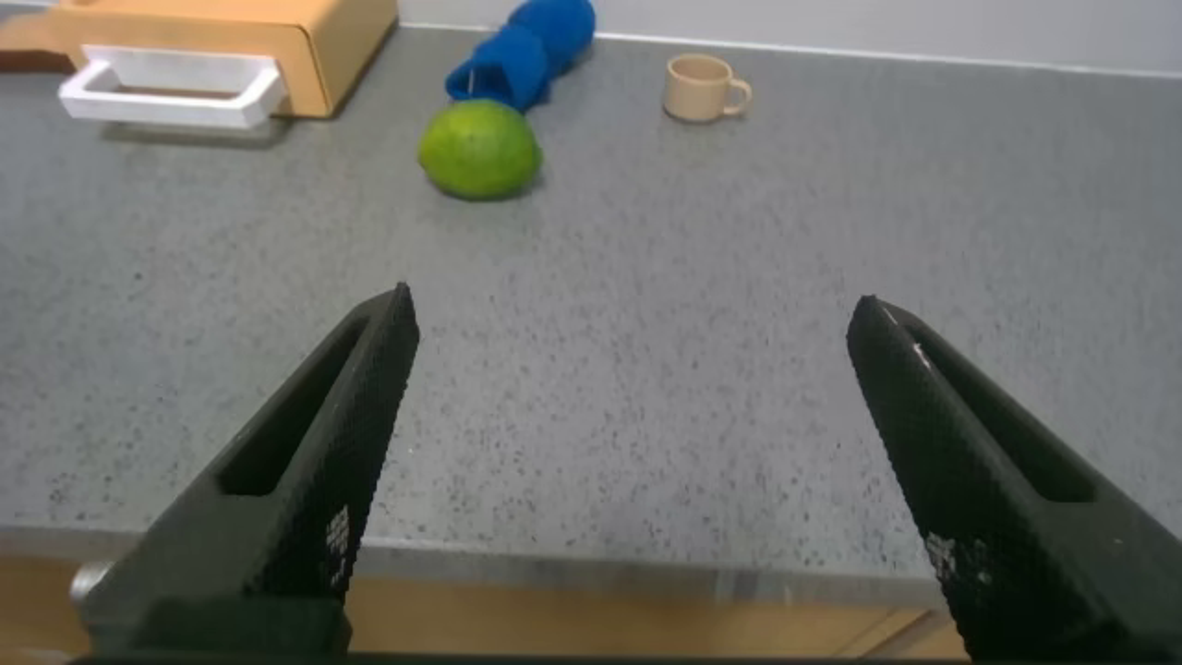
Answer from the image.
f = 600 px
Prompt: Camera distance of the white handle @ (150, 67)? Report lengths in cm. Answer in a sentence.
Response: From the lens, the white handle @ (150, 67) is about 46.0 cm away.

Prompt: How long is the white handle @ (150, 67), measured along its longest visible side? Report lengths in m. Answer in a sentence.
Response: The length of the white handle @ (150, 67) is about 0.152 m.

